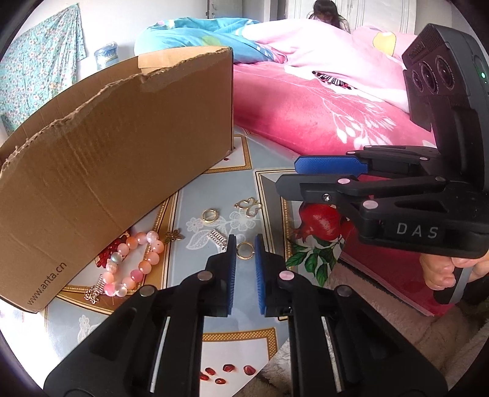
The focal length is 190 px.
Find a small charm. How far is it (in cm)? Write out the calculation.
Position in the image: (252, 205)
Edges: (241, 200), (257, 212)
Span in the image = √((257 − 241)² + (212 − 200)²) = 20 px
Actual span ≈ 1.7 cm
Depth = focal length × actual span ÷ span in the image = 190 × 1.7 ÷ 20 = 16.1 cm
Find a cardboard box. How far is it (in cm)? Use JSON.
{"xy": [128, 135], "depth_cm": 9.7}
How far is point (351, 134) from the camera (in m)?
0.205
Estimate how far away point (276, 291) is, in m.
0.072
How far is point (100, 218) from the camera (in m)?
0.107
